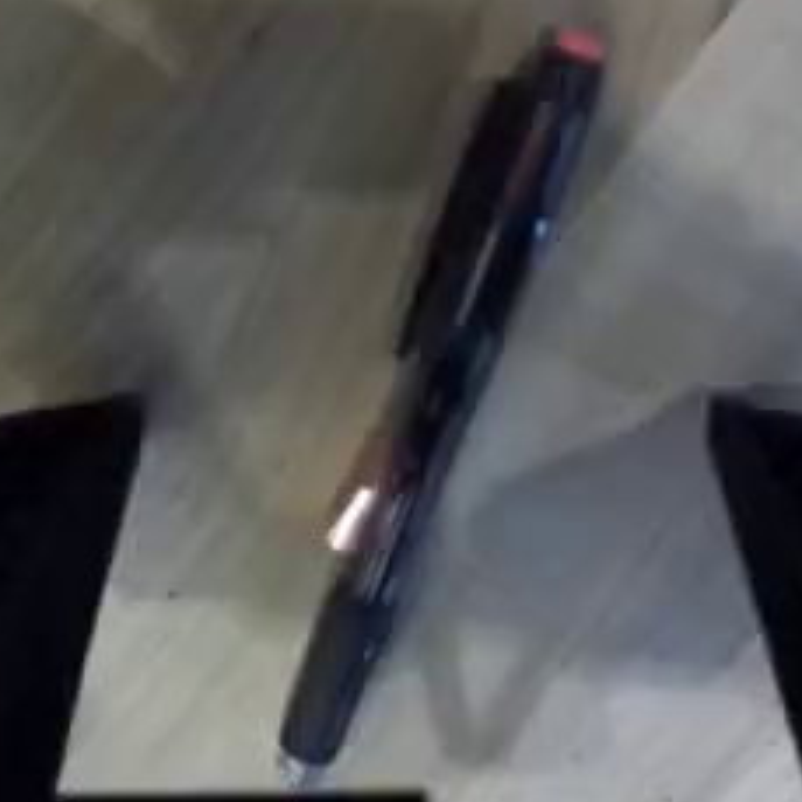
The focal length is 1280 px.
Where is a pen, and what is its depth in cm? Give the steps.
Location: (436, 393)
Edges: (290, 767), (566, 33)
Size in the image = sqrt((566 - 290)**2 + (767 - 33)**2) = 784 px
Actual size ~ 13.2 cm
Distance from the camera = focal length * actual size / size in the image = 1280 * 13.2 / 784 = 21.6 cm
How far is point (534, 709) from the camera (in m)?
0.230
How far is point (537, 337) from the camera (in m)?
0.207
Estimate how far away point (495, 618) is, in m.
0.224
